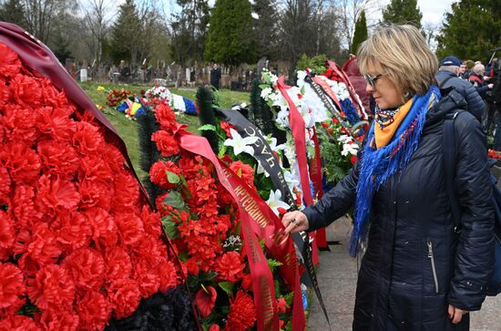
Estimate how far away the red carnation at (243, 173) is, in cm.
282.2
